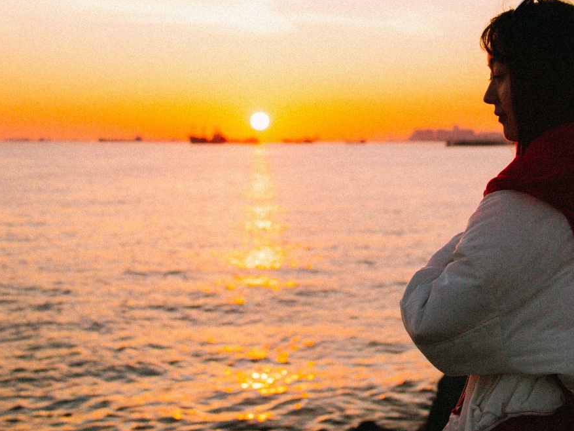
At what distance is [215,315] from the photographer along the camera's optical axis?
17977mm

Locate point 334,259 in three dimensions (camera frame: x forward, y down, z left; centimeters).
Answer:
(2649, 157, -177)

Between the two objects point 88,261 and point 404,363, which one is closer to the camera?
point 404,363

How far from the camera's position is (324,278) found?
75.0 feet

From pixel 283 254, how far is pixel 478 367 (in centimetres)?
2598

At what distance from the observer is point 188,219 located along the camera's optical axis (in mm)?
41594

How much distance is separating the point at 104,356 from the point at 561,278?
13.1 m

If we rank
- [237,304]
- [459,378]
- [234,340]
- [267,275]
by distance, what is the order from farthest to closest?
[267,275] → [237,304] → [234,340] → [459,378]

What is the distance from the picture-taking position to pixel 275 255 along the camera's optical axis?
27962 millimetres

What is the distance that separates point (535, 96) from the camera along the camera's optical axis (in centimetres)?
218

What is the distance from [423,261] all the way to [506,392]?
24798mm

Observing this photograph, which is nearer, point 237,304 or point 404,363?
point 404,363

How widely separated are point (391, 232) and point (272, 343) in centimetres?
1935

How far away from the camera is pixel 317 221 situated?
1563 inches

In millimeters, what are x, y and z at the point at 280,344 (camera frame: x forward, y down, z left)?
(14997, 2572, 76)

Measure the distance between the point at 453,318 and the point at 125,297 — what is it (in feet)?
61.6

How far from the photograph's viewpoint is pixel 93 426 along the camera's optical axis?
34.8 ft

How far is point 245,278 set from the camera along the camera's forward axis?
75.5ft

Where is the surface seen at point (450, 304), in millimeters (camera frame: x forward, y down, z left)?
(2000, 245, -456)

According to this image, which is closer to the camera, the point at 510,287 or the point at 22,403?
the point at 510,287

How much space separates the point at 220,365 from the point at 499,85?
11.9m

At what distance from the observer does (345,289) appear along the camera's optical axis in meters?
21.0

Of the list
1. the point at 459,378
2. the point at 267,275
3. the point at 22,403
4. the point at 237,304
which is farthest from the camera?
the point at 267,275
